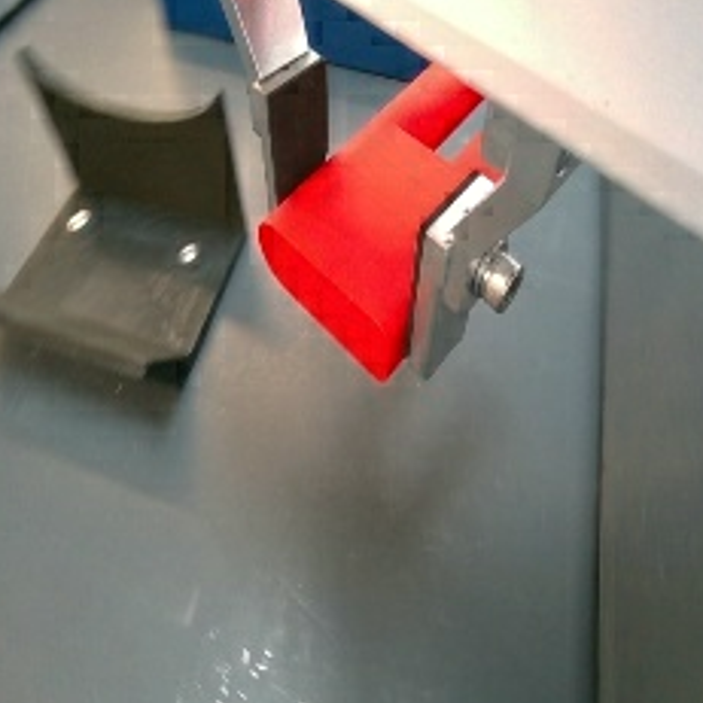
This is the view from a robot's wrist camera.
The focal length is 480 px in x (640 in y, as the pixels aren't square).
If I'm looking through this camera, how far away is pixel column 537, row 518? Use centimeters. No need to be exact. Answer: 22 centimeters
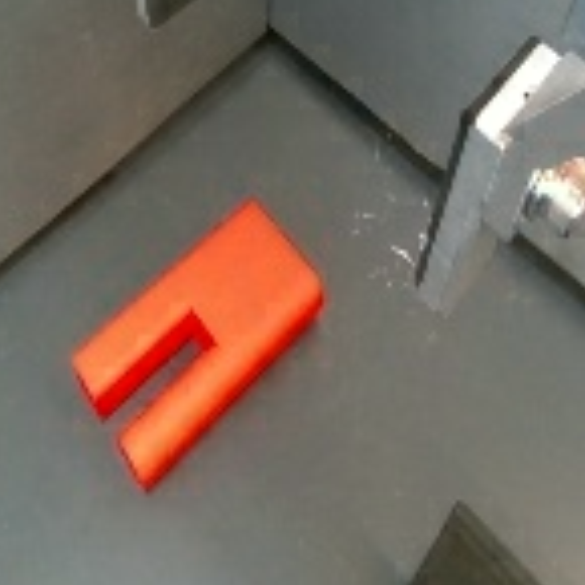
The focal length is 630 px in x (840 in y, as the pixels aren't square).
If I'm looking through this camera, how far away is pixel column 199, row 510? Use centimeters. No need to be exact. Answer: 26 centimeters
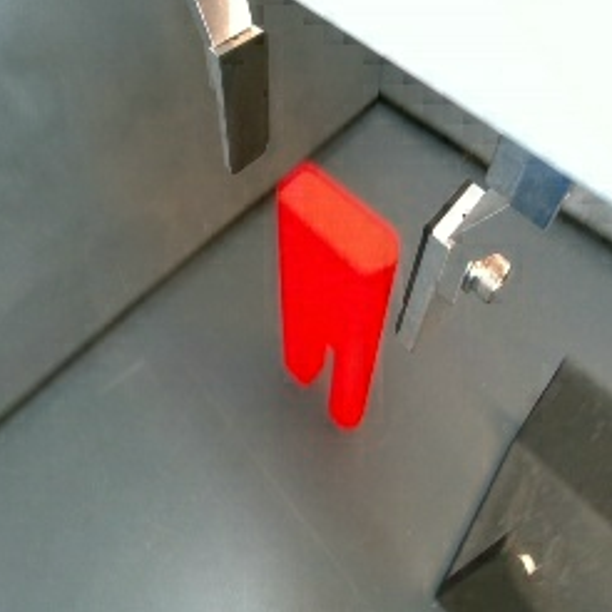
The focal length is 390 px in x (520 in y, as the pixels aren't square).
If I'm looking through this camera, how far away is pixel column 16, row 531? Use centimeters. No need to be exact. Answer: 19 centimeters
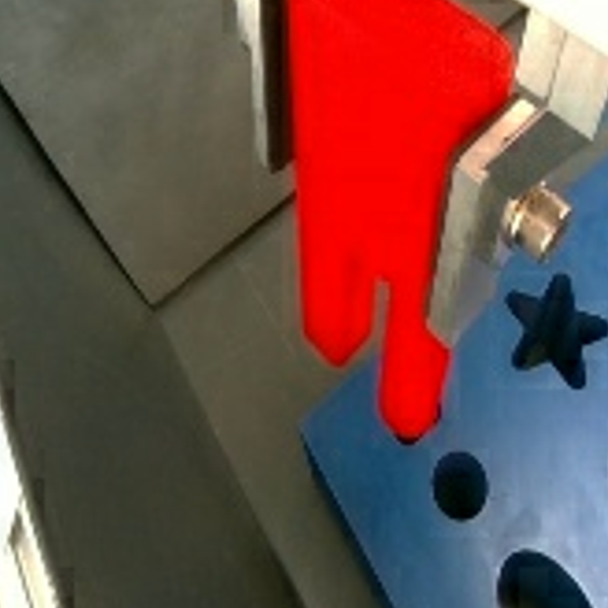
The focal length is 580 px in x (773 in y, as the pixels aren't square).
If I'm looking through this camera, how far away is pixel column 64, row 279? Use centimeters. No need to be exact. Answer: 26 centimeters
